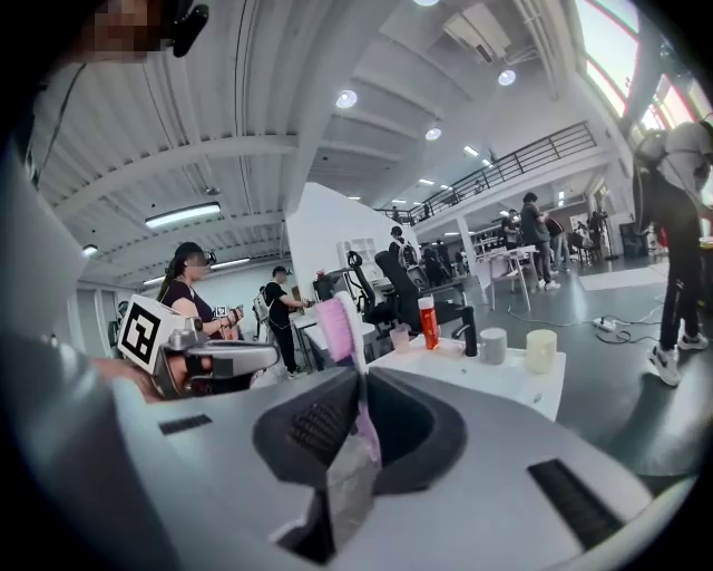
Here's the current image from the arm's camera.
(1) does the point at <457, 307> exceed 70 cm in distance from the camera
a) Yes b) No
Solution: a) Yes
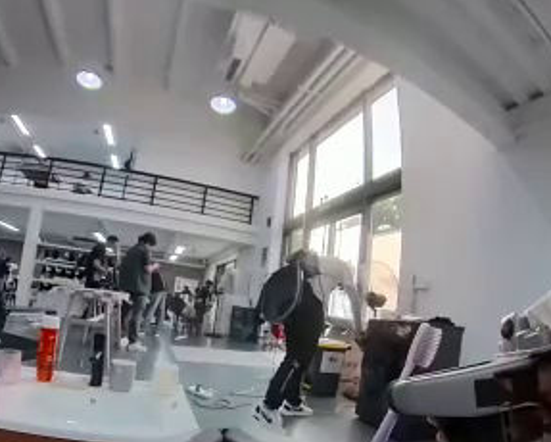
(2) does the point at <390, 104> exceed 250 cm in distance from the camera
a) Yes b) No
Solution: a) Yes
